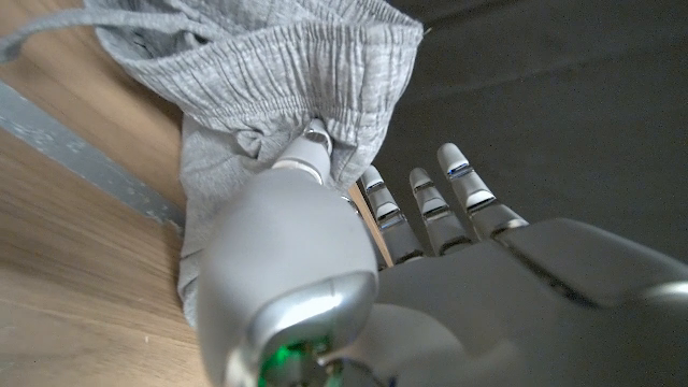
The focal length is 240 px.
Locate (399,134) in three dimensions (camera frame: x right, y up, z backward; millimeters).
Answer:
(92, 109, -403)

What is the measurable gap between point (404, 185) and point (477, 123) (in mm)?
177

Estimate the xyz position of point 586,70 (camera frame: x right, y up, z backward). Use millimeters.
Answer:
(275, 141, -271)

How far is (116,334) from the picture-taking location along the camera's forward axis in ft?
0.547

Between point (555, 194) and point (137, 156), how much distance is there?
23.01 inches

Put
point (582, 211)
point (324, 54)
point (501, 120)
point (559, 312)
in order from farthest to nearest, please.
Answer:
point (582, 211) → point (501, 120) → point (324, 54) → point (559, 312)

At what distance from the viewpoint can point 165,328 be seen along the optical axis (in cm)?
19.4

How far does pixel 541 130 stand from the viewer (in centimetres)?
33.7

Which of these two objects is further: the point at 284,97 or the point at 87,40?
the point at 87,40

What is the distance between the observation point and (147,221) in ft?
0.600

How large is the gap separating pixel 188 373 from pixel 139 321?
2.62 inches

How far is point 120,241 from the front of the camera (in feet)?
0.552

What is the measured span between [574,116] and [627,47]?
0.078 m

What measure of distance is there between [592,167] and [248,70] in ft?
1.621

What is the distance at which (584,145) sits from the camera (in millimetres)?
341

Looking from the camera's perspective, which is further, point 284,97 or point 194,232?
point 194,232

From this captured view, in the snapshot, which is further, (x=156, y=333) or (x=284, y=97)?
(x=156, y=333)

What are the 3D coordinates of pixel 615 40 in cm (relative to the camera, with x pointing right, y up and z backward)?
(27.8, 15.5, -24.5)

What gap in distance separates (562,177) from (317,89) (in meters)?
0.462

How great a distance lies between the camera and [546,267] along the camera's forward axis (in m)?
0.060

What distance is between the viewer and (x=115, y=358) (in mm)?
166

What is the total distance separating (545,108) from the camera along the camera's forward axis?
0.312 meters

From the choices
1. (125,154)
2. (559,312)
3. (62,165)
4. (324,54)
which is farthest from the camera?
(125,154)
